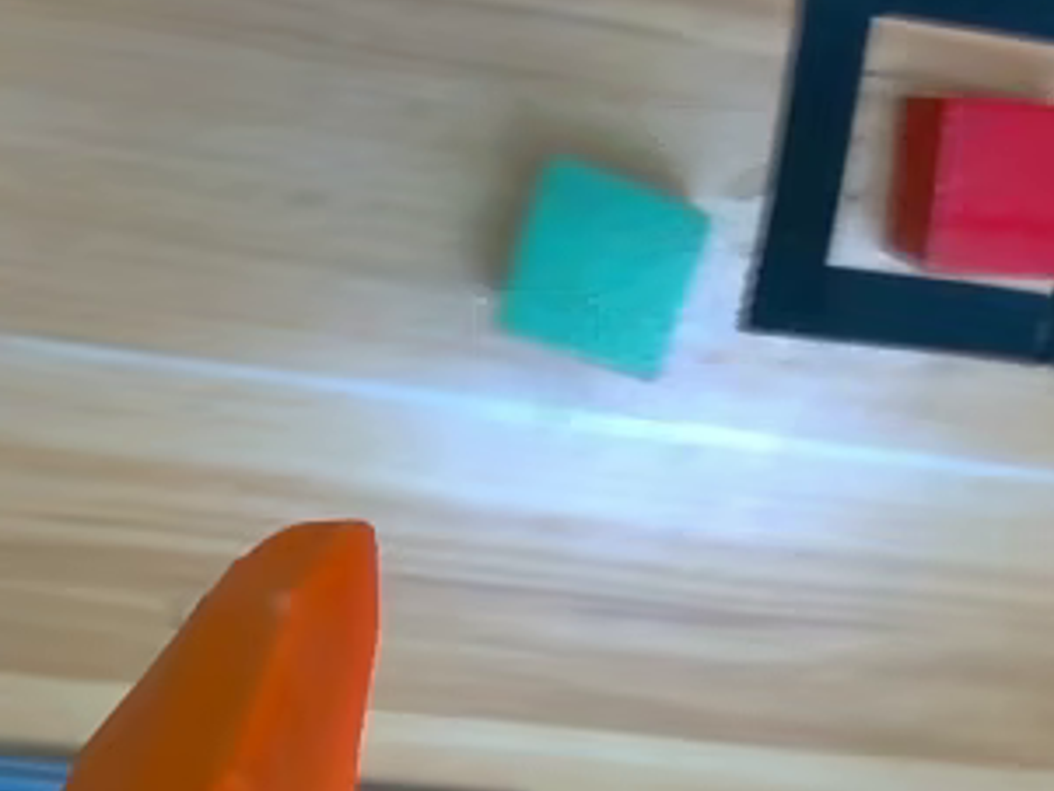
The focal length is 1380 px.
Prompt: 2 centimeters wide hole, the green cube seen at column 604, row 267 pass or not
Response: No

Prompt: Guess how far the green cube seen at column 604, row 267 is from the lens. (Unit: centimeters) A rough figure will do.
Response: Around 31 centimeters

